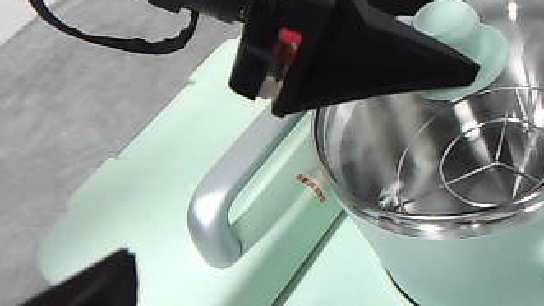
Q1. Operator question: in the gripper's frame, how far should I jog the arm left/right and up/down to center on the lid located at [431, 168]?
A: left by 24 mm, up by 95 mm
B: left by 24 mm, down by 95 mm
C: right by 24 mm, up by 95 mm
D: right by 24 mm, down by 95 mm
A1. D

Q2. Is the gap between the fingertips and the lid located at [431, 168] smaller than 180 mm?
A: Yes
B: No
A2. B

